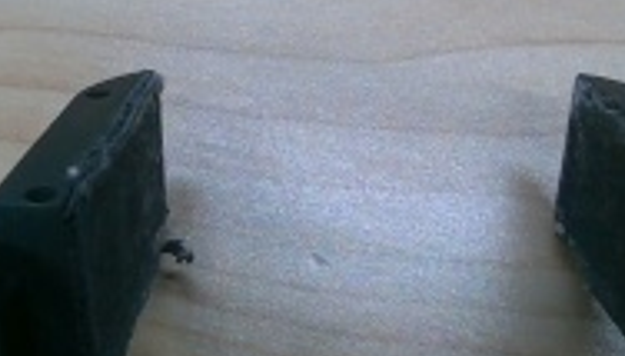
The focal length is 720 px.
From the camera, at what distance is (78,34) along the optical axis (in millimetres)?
122

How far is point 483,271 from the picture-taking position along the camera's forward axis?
107 mm

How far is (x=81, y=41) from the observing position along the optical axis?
121 mm

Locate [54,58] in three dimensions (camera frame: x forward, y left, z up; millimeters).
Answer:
(120, 43, 20)

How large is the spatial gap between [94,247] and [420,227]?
5.4cm

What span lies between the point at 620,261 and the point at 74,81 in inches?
3.38

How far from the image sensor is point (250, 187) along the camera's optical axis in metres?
0.112

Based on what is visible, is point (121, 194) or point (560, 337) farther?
point (560, 337)

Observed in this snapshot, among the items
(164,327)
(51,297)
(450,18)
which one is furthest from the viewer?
(450,18)

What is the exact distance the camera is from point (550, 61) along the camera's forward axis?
0.401 feet

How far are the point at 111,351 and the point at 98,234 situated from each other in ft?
0.042

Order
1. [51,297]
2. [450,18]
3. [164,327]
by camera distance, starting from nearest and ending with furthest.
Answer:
[51,297]
[164,327]
[450,18]

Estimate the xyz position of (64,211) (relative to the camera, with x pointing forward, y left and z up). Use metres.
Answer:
(0.065, 0.022, -0.003)

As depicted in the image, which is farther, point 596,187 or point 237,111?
point 237,111

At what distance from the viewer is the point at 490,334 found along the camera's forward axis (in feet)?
0.341

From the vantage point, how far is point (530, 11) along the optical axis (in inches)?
4.96

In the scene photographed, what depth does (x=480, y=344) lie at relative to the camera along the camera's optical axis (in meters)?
0.103

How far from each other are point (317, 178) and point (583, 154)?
40 millimetres

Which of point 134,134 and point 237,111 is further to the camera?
point 237,111

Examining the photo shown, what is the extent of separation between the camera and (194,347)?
10.2 cm

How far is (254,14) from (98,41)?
27 millimetres

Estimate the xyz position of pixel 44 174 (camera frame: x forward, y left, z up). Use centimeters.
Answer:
(6.9, 2.6, 0.0)
